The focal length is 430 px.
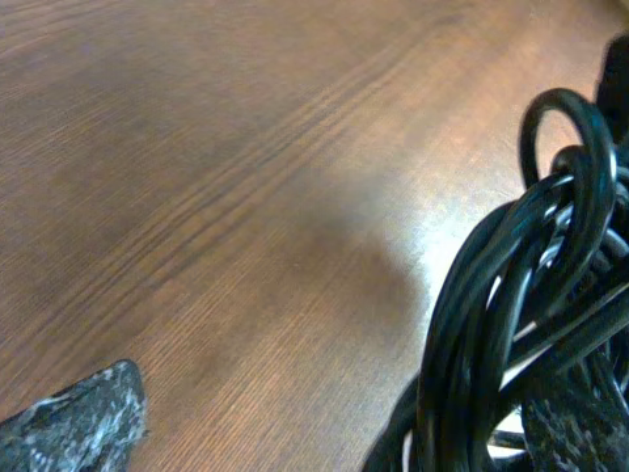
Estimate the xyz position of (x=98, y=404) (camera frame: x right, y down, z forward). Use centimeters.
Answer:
(-3.9, 3.0, 7.9)

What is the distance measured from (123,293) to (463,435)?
0.633 feet

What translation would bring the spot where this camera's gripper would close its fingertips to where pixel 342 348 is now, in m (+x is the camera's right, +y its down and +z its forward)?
(0.013, 0.038, 0.178)

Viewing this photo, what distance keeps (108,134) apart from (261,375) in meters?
0.17

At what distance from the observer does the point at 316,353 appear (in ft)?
0.87

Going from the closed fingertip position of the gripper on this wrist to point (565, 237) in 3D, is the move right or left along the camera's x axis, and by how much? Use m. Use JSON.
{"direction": "right", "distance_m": 0.063}

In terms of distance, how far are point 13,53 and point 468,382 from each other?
0.30 m

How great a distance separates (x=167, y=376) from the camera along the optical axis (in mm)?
230

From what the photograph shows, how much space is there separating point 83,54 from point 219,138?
9.7 cm

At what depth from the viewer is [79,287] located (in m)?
0.23

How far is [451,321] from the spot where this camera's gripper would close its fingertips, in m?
0.04

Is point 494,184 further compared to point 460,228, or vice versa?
point 494,184

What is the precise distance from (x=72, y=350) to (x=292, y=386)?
117 mm

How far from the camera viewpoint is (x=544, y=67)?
0.50 meters

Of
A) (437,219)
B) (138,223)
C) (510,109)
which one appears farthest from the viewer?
(510,109)

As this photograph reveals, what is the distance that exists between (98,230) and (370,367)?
0.18 metres

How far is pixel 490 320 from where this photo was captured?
0.349 ft

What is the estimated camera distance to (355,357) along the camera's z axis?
0.27m

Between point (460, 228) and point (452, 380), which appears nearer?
point (452, 380)

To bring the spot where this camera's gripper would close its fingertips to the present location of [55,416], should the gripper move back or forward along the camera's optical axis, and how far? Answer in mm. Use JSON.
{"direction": "back", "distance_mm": 26}

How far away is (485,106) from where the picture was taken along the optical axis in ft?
1.40

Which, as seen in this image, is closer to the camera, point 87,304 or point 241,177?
point 87,304

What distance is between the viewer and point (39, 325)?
21.7 cm

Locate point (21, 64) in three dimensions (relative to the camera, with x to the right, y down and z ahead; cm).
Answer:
(-17.2, -10.1, 25.9)

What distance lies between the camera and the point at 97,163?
0.840 ft

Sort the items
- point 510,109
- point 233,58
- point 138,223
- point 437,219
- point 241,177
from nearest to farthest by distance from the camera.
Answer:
point 138,223, point 241,177, point 233,58, point 437,219, point 510,109

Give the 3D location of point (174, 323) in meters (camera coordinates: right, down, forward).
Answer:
(-0.077, 0.048, 0.241)
